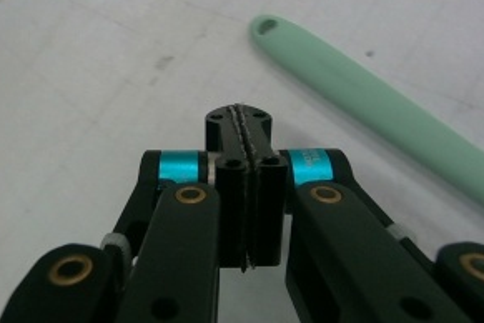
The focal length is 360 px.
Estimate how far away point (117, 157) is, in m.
0.149
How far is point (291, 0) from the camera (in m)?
0.144
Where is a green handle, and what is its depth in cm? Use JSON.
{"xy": [391, 117], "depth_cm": 10.1}
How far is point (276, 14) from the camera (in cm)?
14.4
